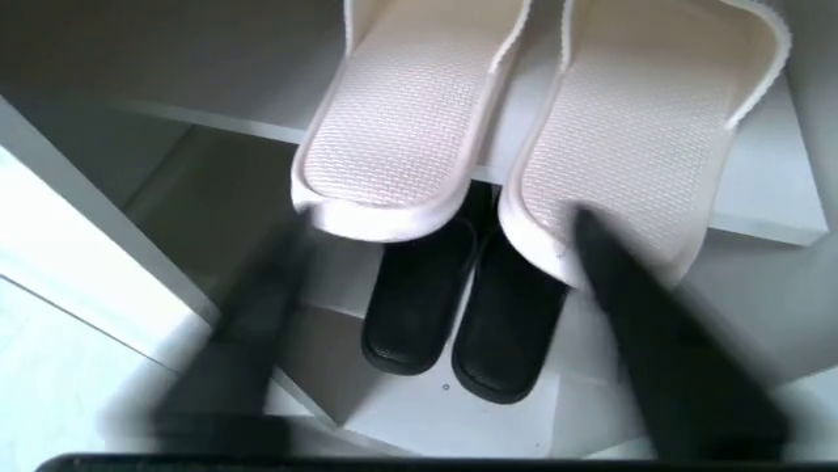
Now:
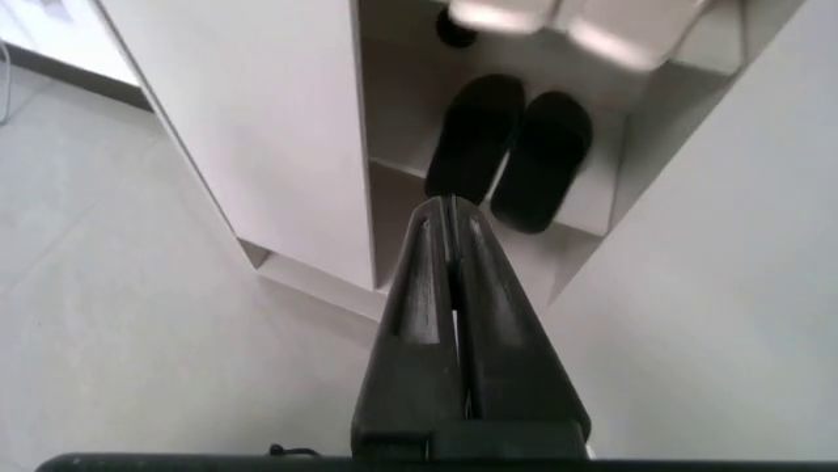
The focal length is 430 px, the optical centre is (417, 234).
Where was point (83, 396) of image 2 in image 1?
out of view
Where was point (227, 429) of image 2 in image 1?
out of view
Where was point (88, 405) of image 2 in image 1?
out of view
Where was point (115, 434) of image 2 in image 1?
out of view
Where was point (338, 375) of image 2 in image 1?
out of view
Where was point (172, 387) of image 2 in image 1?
out of view
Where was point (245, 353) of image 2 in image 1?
out of view
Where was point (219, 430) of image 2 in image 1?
out of view
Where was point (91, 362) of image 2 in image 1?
out of view
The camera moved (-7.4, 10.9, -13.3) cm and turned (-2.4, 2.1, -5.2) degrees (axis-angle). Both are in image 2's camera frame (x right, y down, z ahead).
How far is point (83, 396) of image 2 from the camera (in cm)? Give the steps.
Same point in image 1: out of view, so can't triangulate
Depth ≈ 75.2 cm
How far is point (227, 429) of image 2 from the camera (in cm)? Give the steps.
Same point in image 1: out of view, so can't triangulate
Depth ≈ 71.8 cm
